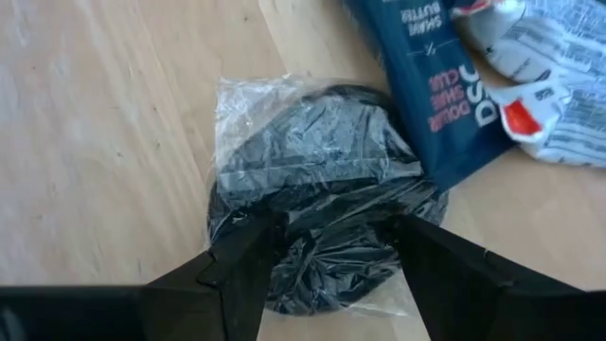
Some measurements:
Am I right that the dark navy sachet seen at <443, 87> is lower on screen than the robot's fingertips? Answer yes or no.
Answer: No
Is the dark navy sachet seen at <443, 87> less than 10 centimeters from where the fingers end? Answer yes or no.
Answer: Yes
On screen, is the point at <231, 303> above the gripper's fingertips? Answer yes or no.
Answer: No
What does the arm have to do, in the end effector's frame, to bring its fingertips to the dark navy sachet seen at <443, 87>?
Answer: Right 4.0 centimeters / up 4.6 centimeters / forward 1.8 centimeters
